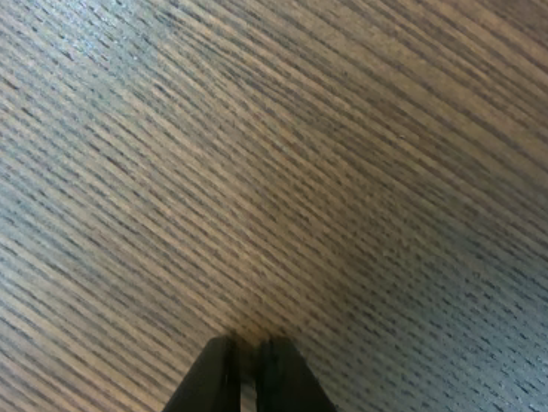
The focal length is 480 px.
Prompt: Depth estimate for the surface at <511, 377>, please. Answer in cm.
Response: about 10.4 cm

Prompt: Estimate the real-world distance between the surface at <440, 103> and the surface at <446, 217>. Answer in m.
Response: about 0.022 m

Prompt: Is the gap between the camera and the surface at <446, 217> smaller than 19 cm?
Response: yep

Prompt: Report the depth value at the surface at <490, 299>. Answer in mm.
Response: about 100 mm

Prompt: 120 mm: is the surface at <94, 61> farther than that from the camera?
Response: nope

